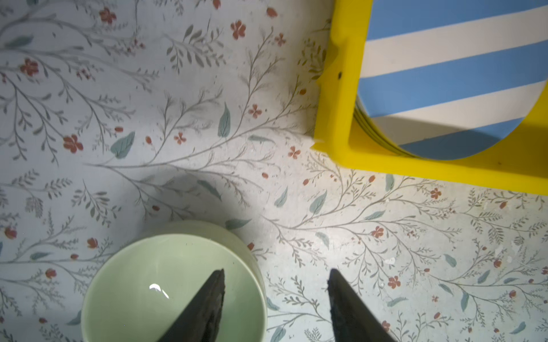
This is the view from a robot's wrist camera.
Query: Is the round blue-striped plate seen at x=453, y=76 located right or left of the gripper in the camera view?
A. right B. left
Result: A
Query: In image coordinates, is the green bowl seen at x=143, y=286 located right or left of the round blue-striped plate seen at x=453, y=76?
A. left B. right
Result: A
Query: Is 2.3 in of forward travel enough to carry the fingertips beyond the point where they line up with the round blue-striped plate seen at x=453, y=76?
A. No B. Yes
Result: A
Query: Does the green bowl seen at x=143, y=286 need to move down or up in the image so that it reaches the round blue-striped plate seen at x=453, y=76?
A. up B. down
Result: A
